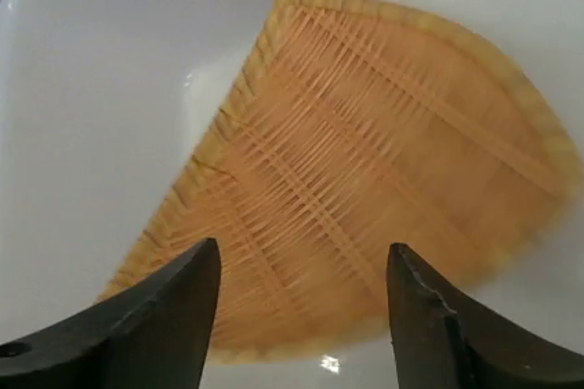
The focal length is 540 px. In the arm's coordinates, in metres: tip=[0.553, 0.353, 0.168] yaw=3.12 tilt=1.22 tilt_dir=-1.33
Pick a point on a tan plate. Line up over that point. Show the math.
Tan plate: at (372, 126)
Where the gripper would land: (478, 287)
Error right in the picture ≈ -0.050 m
Error up in the picture ≈ 0.089 m
Picture right, in the arm's axes = (cos(yaw), sin(yaw)) = (cos(3.12), sin(3.12)) = (-1.000, 0.022)
Picture up, in the arm's axes = (-sin(yaw), cos(yaw)) = (-0.022, -1.000)
Move = error right × picture right + error up × picture up = -0.050 × (-1.000, 0.022) + 0.089 × (-0.022, -1.000) = (0.048, -0.090) m
Goal = tip + move = (0.553, 0.353) + (0.048, -0.090) = (0.601, 0.263) m
Distance to move = √(0.048² + (-0.090)²) = 0.102 m
Lined up before moving (within 0.02 m)? 0.102 ≥ 0.02, so no
